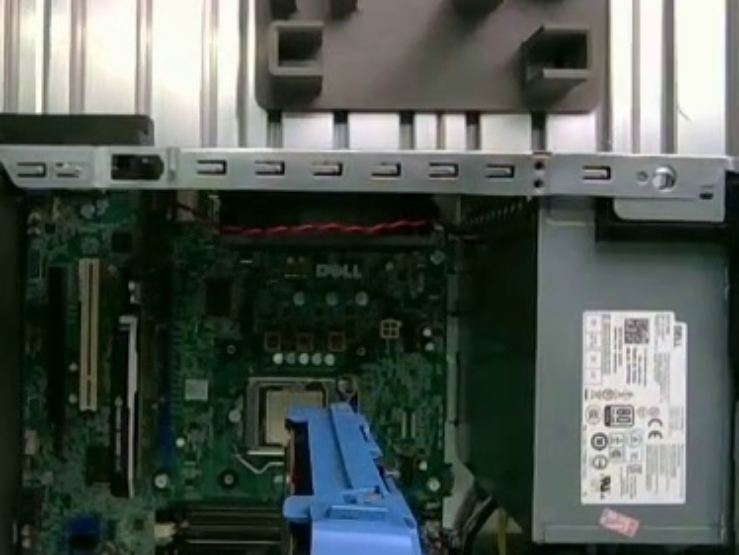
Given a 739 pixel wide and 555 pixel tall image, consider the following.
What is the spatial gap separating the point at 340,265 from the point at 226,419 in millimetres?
110

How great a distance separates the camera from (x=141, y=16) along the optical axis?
1.497 feet

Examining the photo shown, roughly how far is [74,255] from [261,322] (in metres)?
0.12

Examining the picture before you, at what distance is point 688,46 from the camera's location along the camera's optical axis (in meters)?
0.49

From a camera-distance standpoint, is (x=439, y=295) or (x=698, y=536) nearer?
(x=698, y=536)

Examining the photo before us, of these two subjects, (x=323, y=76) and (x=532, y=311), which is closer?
(x=532, y=311)

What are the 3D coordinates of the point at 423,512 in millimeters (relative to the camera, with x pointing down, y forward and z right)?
(136, 456, 31)

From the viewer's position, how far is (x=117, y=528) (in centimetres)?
43.8

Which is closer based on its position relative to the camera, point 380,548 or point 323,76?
point 380,548

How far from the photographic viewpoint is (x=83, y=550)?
43.3 centimetres

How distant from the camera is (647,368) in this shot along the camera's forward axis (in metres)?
0.32

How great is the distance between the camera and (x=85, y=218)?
0.44m

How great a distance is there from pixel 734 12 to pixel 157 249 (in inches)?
14.83

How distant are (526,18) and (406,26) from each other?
7.3 centimetres

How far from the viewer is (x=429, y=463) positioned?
1.502ft

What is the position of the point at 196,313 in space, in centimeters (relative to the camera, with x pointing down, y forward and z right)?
(2.1, 44.4, -10.0)

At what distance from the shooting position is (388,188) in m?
0.30
